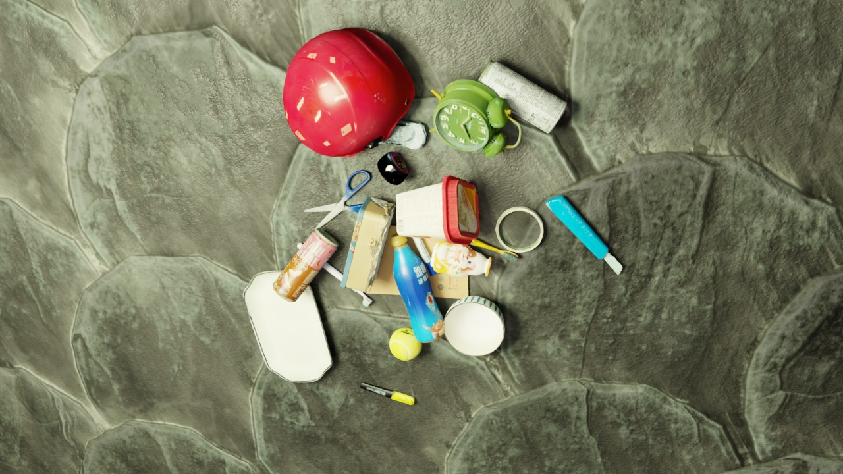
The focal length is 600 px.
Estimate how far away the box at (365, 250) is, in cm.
113.2
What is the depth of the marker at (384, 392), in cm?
129.8
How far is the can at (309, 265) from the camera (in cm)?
118.0
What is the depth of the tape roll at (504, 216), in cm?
110.1
